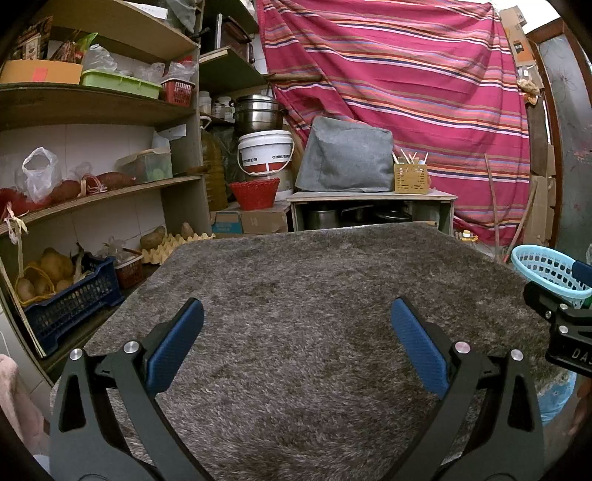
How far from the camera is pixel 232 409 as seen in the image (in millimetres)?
153

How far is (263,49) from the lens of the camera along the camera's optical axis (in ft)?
3.654

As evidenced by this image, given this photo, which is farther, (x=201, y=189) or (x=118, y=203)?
(x=201, y=189)

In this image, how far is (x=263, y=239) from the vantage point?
0.582m

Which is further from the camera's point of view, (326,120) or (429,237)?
(326,120)

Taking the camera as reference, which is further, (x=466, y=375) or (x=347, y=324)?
(x=347, y=324)

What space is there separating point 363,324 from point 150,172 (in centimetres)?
80.5

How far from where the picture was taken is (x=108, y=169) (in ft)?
2.004

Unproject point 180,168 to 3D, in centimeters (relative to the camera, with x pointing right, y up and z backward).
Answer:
(-50.6, 29.6, -88.0)

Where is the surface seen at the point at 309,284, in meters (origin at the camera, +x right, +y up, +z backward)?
(0.021, -0.078, -0.369)

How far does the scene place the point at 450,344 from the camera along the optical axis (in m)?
0.064

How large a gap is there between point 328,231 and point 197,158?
64.3 centimetres

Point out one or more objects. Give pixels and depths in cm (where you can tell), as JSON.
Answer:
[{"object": "white bucket", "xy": [265, 152], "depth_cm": 109.9}, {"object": "shaggy grey-brown rug", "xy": [307, 296], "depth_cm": 33.4}, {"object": "blue crate", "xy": [70, 300]}]

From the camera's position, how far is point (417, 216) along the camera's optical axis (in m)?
1.018

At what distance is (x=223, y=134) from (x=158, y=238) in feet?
2.371

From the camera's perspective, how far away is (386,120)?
111.7 centimetres

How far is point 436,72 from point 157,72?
4.794 feet

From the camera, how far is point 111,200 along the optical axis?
655 mm
